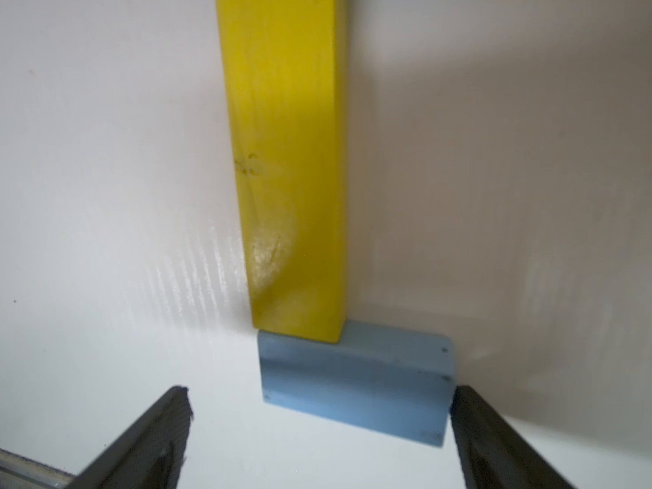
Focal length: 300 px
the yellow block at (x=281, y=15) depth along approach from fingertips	21 millimetres
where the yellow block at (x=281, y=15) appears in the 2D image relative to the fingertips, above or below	above
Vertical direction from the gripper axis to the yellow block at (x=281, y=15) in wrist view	up
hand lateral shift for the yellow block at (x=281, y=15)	left 8 millimetres
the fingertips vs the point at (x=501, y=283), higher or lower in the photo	lower
